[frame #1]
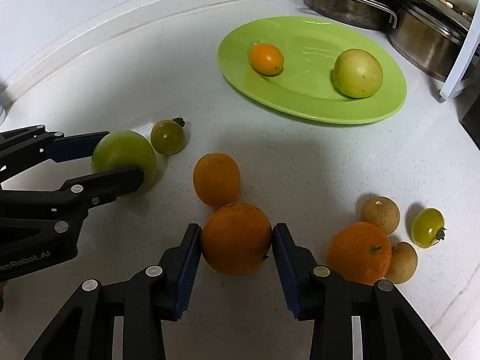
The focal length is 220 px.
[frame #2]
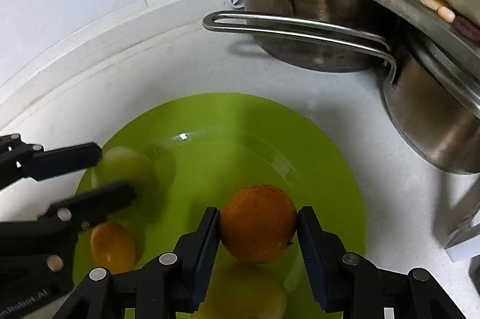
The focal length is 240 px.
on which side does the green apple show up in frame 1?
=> Right.
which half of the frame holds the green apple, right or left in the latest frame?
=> Left.
